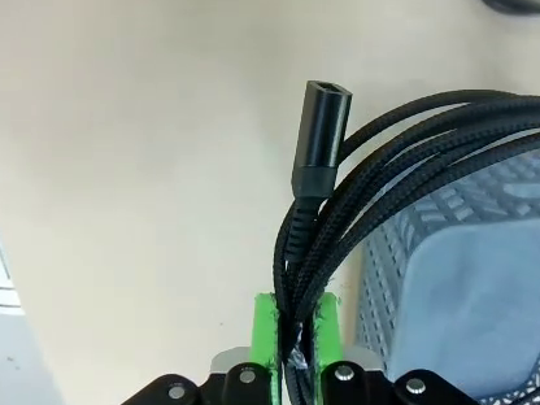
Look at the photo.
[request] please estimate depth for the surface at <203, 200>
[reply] 0.331 m
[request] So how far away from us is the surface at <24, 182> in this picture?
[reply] 0.321 m
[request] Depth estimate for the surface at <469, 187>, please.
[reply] 0.243 m
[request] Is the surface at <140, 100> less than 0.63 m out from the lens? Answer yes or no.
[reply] yes
